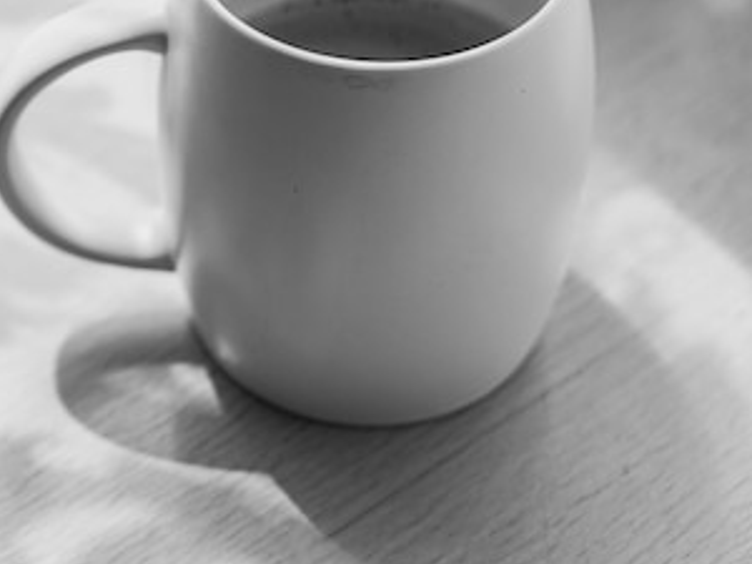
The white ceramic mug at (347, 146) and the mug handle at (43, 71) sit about 67 millimetres from each other.
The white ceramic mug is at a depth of 620 millimetres.
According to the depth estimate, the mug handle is 647 millimetres from the camera.
